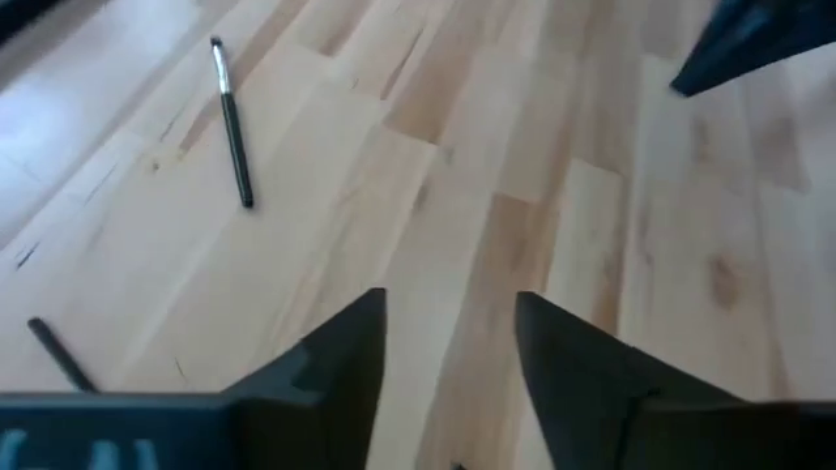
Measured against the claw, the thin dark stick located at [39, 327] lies left.
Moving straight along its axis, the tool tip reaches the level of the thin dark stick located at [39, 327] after 0.07 m.
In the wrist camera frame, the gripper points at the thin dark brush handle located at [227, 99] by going up.
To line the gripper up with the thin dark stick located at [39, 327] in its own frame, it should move 0.18 m to the left and 0.05 m down.
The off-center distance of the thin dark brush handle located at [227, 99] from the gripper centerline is 0.13 m to the left.
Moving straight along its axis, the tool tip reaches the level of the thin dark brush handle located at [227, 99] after 0.18 m.
